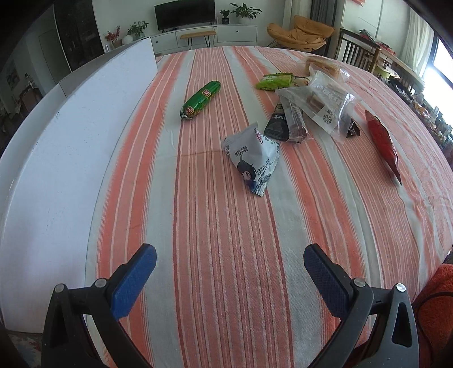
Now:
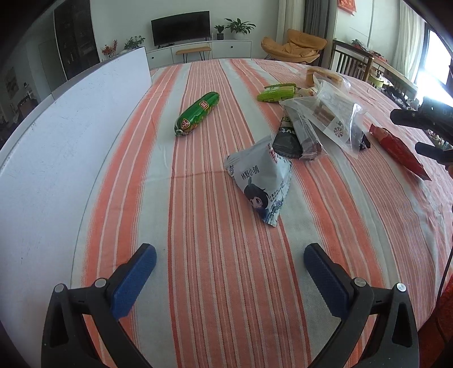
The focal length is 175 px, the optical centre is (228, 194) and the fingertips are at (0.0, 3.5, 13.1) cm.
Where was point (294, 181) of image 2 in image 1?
[281, 159]
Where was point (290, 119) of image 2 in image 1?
[282, 106]
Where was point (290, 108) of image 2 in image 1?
[283, 97]
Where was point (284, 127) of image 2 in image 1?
[277, 114]
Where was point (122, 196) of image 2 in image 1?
[135, 171]
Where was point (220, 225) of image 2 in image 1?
[216, 194]
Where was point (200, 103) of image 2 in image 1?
[203, 91]
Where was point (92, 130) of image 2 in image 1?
[107, 116]
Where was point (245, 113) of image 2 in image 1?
[243, 100]
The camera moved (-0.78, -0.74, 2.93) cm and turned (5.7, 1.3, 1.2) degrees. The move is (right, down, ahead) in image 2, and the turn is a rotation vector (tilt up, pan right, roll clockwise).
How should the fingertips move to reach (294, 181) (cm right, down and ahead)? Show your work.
Match in image 1: (281, 159)
Lens distortion: small
Without the rotation = (281, 159) rotated by (-5.7, -1.3, -1.2) degrees = (275, 176)
Shift in x = 275 - 294 = -19 px
Pixels from centre = 275 - 228 = 47 px
Depth = (focal length × move right - pixels from centre × move ahead) / shift = (175 × (-0.78) - 47 × 2.93) / (-19) = (-136.5 - 137.71) / (-19) = -274.21 / (-19) = 14.4 cm
Right of the camera ≈ 5.7 cm
Down from the camera ≈ -1.2 cm
From the fingertips = (right, down, depth) - fingertips = (5.7, -1.2, 14.4) - (0.0, 3.5, 13.1) = (5.7, -4.7, 1.3) cm
Between the fingers? no
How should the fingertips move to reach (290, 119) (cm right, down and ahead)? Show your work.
Match in image 1: (282, 106)
Lens distortion: large, but it has little effect on this depth
Without the rotation = (282, 106) rotated by (-5.7, -1.3, -1.2) degrees = (274, 126)
Shift in x = 274 - 290 = -16 px
Pixels from centre = 274 - 228 = 46 px
Depth = (focal length × move right - pixels from centre × move ahead) / shift = (175 × (-0.78) - 46 × 2.93) / (-16) = (-136.5 - 134.78) / (-16) = -271.28 / (-16) = 17.0 cm
Right of the camera ≈ 6.7 cm
Down from the camera ≈ -8.2 cm
From the fingertips = (right, down, depth) - fingertips = (6.7, -8.2, 17.0) - (0.0, 3.5, 13.1) = (6.7, -11.7, 3.9) cm
Between the fingers? no
